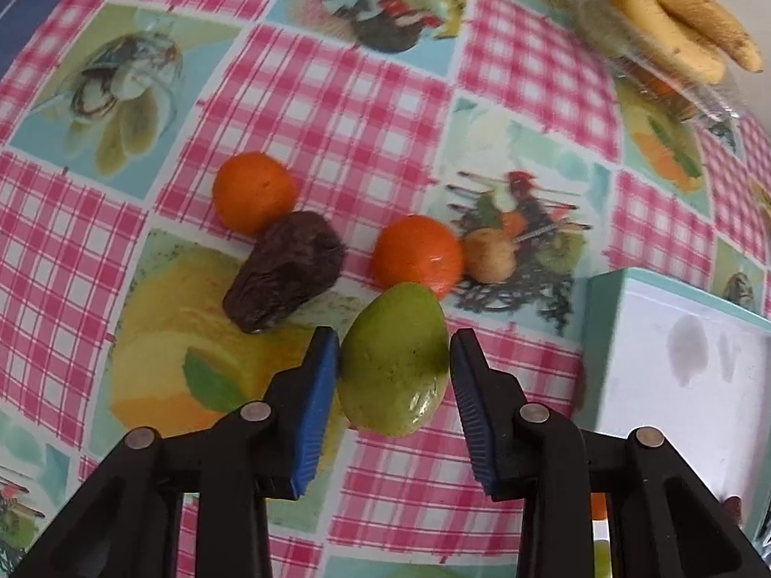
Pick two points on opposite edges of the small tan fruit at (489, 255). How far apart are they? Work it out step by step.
True span ~ 2.6 cm
Edge pixels: (487, 228), (492, 284)
Span in pixels = sqrt((492 - 487)**2 + (284 - 228)**2) = 56 px
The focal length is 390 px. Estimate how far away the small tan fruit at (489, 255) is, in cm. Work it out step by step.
Depth = focal length * true span / span in pixels = 390 * 2.6 / 56 = 18.1 cm
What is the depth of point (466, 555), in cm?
15.0
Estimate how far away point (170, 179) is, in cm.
16.7
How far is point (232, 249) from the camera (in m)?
0.167
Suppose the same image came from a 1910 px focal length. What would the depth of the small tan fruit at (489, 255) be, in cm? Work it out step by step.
Depth = focal length * true span / span in pixels = 1910 * 2.6 / 56 = 88.7 cm
